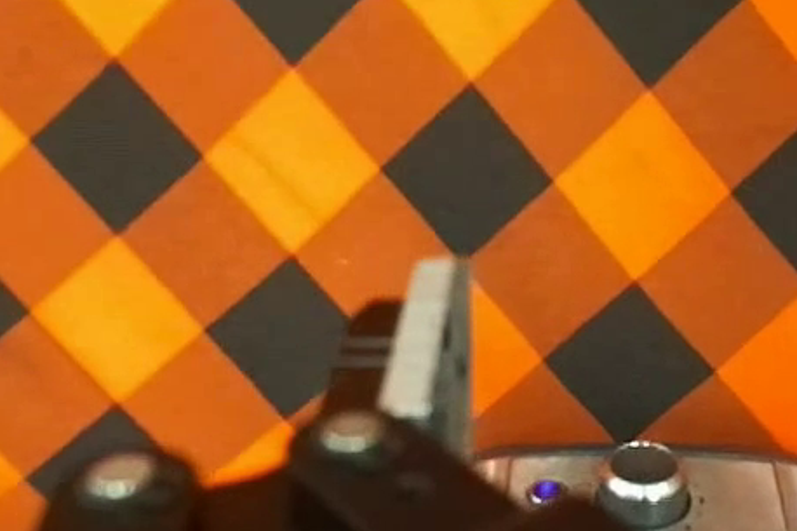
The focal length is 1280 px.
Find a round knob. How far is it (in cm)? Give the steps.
Location: (639, 481)
Opposite edges: (597, 485), (686, 485)
Apparent size = 686 - 597 = 89 px
Physical size: about 2.4 cm
Depth = focal length * physical size / apparent size = 1280 * 2.4 / 89 = 34.5 cm
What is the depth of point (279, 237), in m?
0.396
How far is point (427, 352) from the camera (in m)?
0.132
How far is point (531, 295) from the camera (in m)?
0.396
